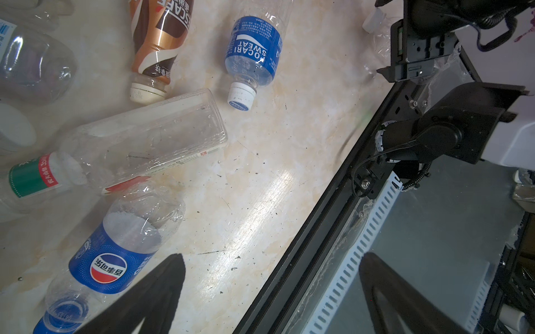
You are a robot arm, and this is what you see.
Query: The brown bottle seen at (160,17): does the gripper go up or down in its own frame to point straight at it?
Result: In gripper coordinates, pointing straight at the brown bottle seen at (160,17) requires the gripper to move up.
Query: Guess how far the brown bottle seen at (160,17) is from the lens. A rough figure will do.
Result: Measured from the camera, the brown bottle seen at (160,17) is 0.19 metres away.
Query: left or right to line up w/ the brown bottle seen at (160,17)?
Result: In the photo, the brown bottle seen at (160,17) is found to the left of the gripper.
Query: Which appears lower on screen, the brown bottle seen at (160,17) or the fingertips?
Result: In the 2D image, the fingertips appear lower than the brown bottle seen at (160,17).
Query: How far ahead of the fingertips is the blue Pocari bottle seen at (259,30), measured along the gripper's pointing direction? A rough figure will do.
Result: The blue Pocari bottle seen at (259,30) lies ahead of the gripper tips, along the gripper axis, by 0.18 metres.
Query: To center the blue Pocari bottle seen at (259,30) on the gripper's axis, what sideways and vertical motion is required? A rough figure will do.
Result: Aligning the claw with the blue Pocari bottle seen at (259,30) in gripper coordinates takes 0.01 metres left and 0.11 metres up.
